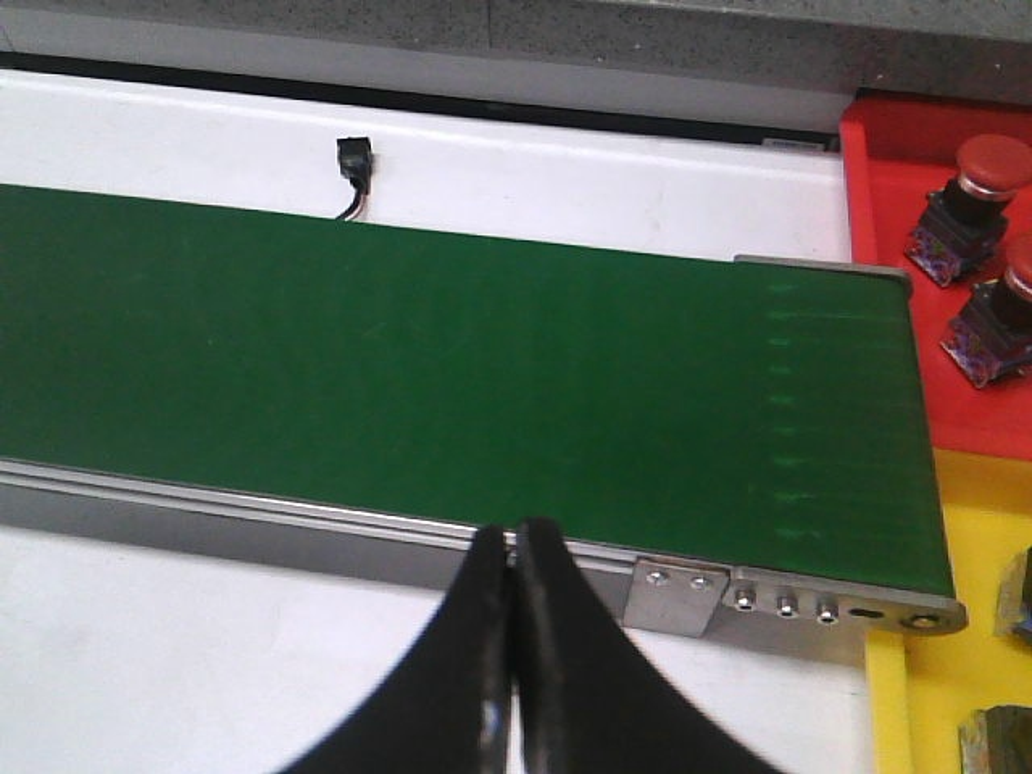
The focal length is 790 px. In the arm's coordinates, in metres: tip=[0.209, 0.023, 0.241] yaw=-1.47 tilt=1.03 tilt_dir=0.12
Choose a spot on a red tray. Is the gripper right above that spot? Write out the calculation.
Red tray: pixel (971, 413)
Spot straight below the gripper: below the image
Error right in the image ≈ 0.212 m
Error up in the image ≈ 0.180 m
Image right, in the arm's axes = (cos(yaw), sin(yaw)) = (cos(-1.47), sin(-1.47)) = (0.101, -0.995)
Image up, in the arm's axes = (-sin(yaw), cos(yaw)) = (0.995, 0.101)
Move = error right · image right + error up · image up = 0.212 · (0.101, -0.995) + 0.180 · (0.995, 0.101) = (0.201, -0.193) m
Goal = tip + move = (0.209, 0.023) + (0.201, -0.193) = (0.410, -0.170) m
Length of the move = √(0.201² + (-0.193)²) = 0.279 m
Lined up (within 0.02 m)? 0.279 ≥ 0.02, so no
